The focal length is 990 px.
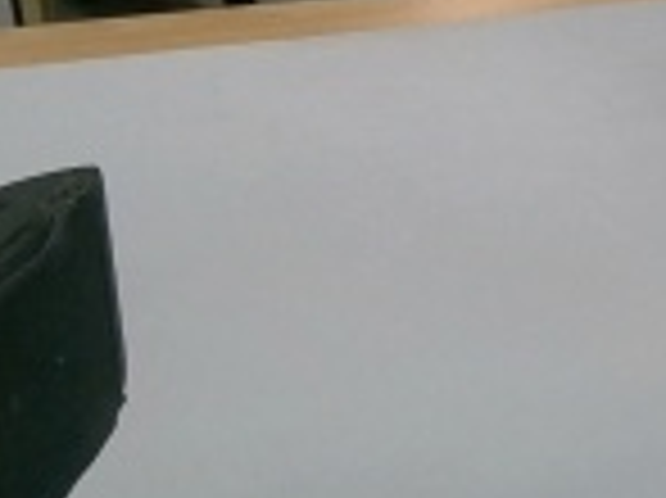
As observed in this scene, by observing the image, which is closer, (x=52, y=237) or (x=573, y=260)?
(x=52, y=237)

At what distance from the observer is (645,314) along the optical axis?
0.283 m

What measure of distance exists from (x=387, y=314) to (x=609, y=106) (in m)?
0.162

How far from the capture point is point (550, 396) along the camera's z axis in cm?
25.9

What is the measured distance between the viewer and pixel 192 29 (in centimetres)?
51.5

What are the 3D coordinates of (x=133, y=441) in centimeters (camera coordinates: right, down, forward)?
(-4.7, 4.6, 25.5)

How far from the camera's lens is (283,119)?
1.276 feet

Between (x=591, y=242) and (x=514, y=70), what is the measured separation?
13.2cm

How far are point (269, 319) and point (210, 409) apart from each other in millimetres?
37

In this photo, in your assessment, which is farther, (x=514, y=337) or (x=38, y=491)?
(x=514, y=337)

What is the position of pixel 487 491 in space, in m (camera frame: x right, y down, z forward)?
(0.037, 0.056, 0.235)

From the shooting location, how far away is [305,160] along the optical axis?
1.189 ft

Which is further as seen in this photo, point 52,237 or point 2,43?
point 2,43

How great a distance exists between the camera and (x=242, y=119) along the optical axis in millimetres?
390

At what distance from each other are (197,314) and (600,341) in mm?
115

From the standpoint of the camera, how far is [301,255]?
1.031 ft

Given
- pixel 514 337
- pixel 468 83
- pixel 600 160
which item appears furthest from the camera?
pixel 468 83

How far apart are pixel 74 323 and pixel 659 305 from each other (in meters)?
0.233

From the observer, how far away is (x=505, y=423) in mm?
252

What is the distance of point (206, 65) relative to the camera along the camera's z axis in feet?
1.403

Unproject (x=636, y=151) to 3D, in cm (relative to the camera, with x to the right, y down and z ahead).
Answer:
(11.5, -3.7, 36.0)

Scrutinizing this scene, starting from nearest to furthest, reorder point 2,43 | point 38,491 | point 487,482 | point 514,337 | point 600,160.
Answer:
point 38,491
point 487,482
point 514,337
point 600,160
point 2,43

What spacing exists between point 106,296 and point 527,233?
0.801ft
